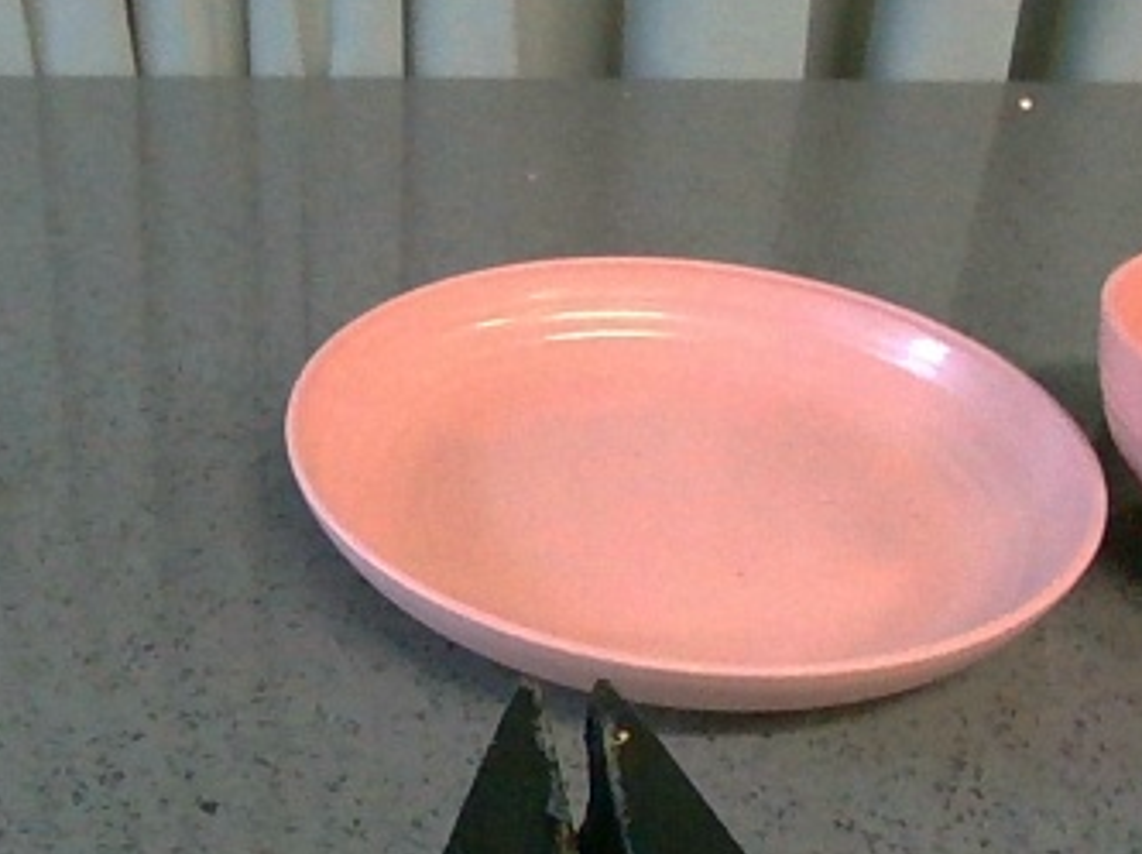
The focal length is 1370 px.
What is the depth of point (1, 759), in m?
0.268
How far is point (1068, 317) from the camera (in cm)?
46.0
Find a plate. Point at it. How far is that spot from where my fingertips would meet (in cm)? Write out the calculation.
Where the fingertips would meet: pixel (534, 702), depth ≈ 10.2 cm
Plate: pixel (684, 481), depth ≈ 35.2 cm
Forward = object depth - fingertip depth = 35.2 - 10.2 = 25.0 cm
Right of the fingertips ≈ 6.0 cm
Down from the fingertips ≈ -0.4 cm
Distance = sqrt(forward^2 + right^2 + down^2) = sqrt(25.0^2 + 6.0^2 + (-0.4)^2) = 25.7 cm
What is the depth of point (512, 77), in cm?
72.8
